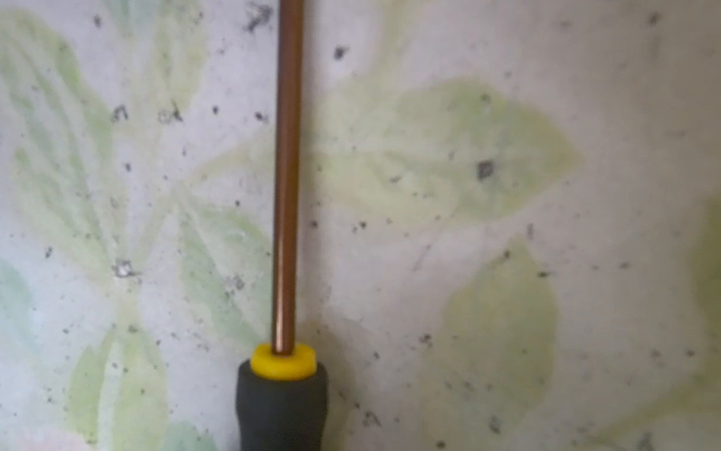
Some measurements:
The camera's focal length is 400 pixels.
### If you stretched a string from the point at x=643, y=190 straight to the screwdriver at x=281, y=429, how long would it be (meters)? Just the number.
0.082

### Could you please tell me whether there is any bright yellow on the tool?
Yes, there is bright yellow on the tool.

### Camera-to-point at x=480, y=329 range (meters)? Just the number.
0.090

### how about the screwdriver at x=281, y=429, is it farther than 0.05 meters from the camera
yes

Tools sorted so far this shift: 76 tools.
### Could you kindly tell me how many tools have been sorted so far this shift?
76 tools

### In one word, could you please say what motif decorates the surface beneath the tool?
Leaves

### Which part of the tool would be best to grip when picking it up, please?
The thick, dark handle

